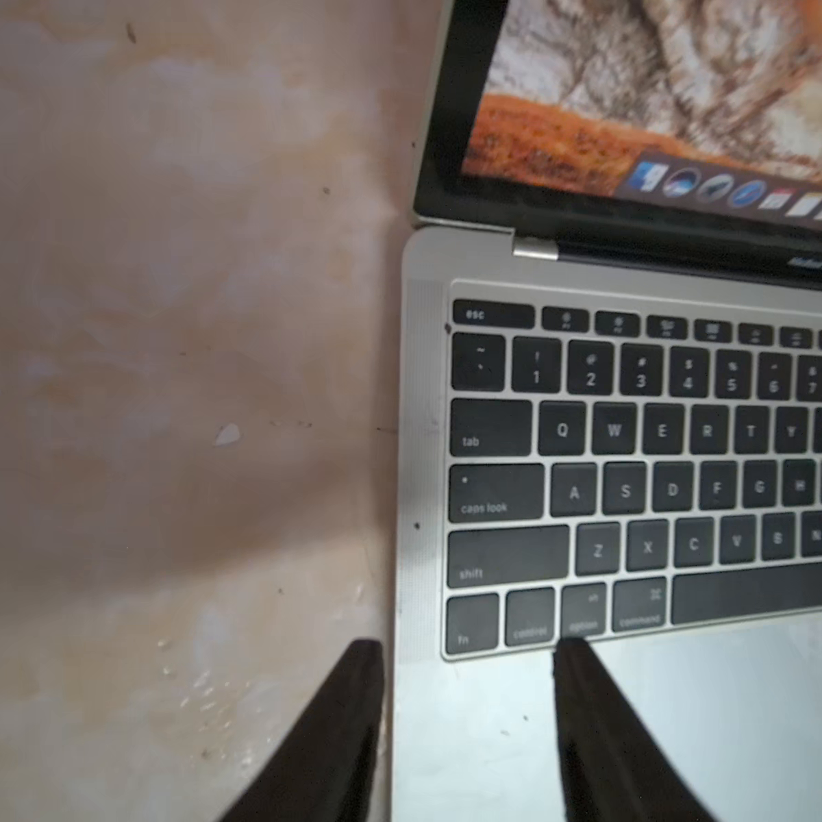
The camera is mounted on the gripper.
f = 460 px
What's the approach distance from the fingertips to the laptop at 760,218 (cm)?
8.8 cm
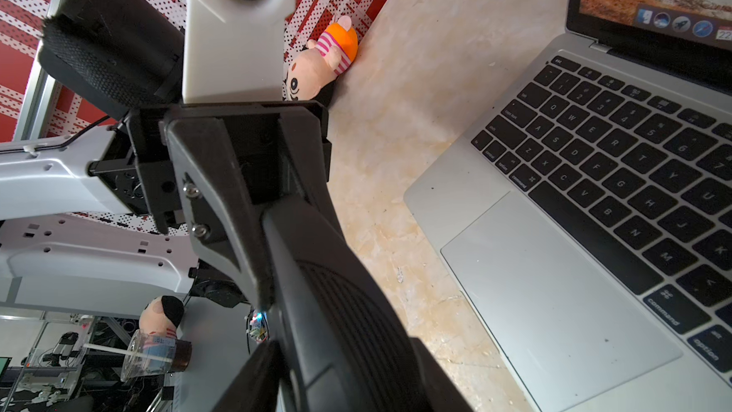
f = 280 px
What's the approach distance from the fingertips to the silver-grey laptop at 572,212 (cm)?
12.4 cm
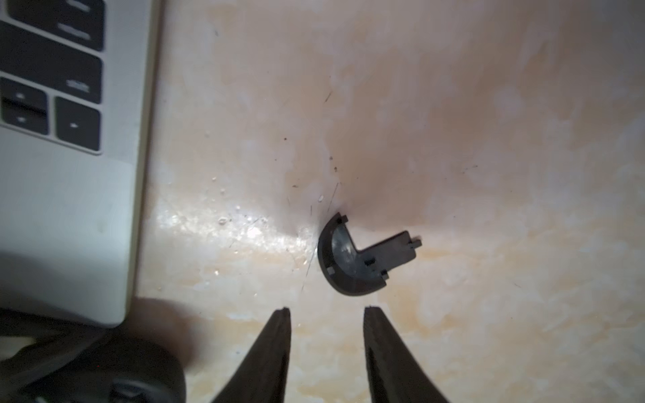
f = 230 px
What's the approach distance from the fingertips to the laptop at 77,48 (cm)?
3.5 cm
